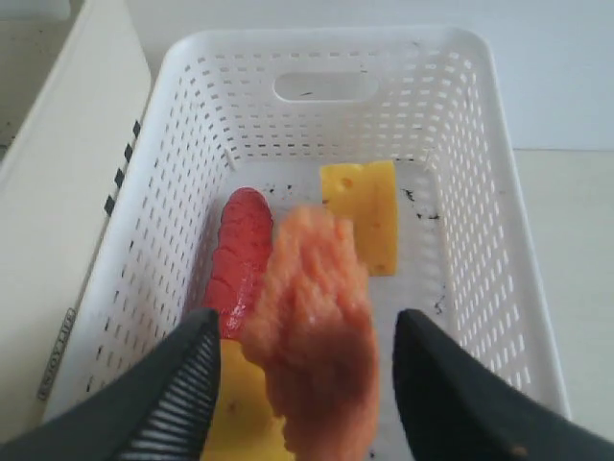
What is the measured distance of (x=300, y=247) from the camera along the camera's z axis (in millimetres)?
133

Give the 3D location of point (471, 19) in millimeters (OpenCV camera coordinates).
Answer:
(75, -87, 216)

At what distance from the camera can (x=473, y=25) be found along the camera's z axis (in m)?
0.22

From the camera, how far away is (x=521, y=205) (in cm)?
15.9

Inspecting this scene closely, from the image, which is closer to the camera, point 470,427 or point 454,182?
point 470,427

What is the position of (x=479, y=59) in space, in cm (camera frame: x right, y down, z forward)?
(7.5, -6.5, 20.5)

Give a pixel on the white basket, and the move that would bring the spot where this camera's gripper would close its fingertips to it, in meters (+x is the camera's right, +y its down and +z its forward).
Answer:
(472, 191), offset (0.072, -0.040, 0.082)

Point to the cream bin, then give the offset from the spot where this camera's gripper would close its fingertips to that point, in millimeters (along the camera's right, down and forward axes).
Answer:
(67, 222), offset (-73, -29, 27)

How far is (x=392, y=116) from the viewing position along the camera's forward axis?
0.25 meters

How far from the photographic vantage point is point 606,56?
8.94 inches

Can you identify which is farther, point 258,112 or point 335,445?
point 258,112

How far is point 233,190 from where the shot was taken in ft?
0.91

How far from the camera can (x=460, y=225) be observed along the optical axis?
22.2cm

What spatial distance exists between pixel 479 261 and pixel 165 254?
0.433 feet

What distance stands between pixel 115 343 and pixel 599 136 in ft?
0.88

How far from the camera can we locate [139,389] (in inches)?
3.13

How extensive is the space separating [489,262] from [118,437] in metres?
0.15

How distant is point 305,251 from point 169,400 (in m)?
0.06

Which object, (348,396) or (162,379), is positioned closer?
(162,379)
